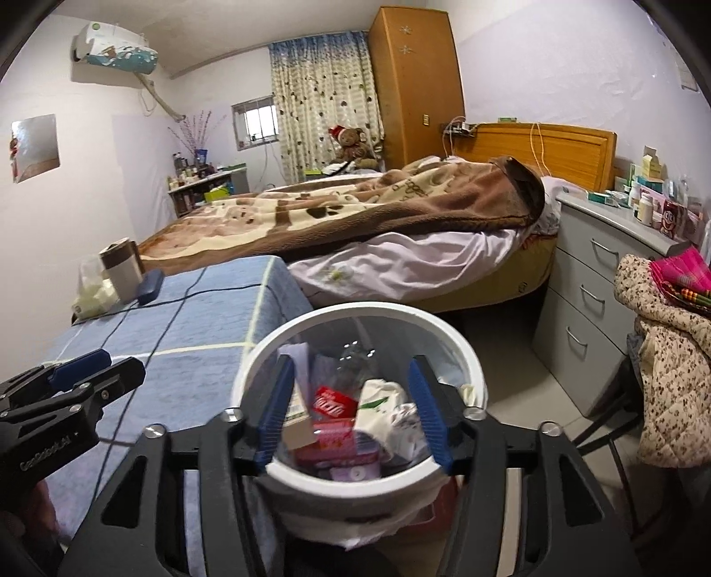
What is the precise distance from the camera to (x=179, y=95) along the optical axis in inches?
75.14

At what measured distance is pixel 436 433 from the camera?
2.95 inches

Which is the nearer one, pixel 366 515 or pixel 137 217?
pixel 366 515

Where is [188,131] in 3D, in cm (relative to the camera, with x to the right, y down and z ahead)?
(-168.4, -172.4, 213.9)

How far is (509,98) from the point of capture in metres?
1.086

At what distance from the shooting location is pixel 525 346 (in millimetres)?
849

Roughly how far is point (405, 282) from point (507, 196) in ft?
1.401

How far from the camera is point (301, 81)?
2.032 meters

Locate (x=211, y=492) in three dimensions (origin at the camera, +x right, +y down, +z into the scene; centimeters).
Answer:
(-3.1, 4.5, 4.4)

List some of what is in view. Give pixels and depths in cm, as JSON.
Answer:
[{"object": "white bin", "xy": [355, 488], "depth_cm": 15.0}]

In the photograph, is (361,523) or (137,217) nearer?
(361,523)

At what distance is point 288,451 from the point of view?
21.1cm

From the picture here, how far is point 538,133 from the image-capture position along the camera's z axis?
89.5cm

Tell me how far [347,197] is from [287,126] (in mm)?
1818

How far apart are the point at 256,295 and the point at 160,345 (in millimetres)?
172

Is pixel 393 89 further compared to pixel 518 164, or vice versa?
pixel 393 89

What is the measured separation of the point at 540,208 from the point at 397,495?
777 mm

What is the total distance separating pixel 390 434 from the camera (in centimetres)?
22.2
